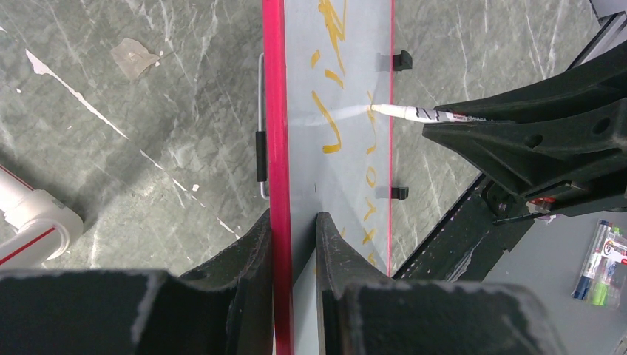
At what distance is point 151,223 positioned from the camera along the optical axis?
30.9cm

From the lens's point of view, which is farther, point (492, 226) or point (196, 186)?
point (492, 226)

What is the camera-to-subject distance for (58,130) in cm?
27.5

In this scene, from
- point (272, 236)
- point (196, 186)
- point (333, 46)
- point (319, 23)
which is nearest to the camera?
point (272, 236)

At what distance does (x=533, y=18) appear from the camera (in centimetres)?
44.3

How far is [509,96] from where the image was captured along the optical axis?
0.637 feet

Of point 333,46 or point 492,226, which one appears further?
point 492,226

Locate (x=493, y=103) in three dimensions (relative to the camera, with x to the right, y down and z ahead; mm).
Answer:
(114, -48, 200)

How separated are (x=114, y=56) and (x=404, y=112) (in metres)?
0.256

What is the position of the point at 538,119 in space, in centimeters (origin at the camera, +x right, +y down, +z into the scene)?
(13.4, -3.5, 18.7)

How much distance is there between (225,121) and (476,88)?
12.99 inches

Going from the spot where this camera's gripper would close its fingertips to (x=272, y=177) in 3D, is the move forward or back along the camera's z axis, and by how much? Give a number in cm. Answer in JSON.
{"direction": "back", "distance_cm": 3.8}

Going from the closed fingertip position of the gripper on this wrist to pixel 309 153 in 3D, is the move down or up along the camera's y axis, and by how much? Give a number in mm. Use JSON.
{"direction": "up", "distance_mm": 28}

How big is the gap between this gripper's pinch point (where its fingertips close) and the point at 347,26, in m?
0.114

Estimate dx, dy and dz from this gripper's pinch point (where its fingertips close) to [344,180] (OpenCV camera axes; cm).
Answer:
(2.4, -1.7, 3.7)

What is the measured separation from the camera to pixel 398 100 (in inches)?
15.18

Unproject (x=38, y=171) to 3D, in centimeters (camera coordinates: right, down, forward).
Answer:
(-23.8, -0.7, 27.4)

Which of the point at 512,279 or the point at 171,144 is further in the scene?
the point at 512,279

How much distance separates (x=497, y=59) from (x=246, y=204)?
0.385 meters

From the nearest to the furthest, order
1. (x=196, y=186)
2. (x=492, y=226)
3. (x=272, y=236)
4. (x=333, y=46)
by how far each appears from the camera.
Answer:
(x=272, y=236) < (x=333, y=46) < (x=196, y=186) < (x=492, y=226)

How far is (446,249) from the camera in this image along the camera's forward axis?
43.5 cm

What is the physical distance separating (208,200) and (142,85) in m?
0.124

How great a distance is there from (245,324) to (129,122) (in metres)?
0.290

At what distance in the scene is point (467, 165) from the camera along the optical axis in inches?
17.06

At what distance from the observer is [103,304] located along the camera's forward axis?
0.033m

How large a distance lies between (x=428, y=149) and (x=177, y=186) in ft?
0.989

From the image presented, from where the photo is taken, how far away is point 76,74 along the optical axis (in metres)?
0.275
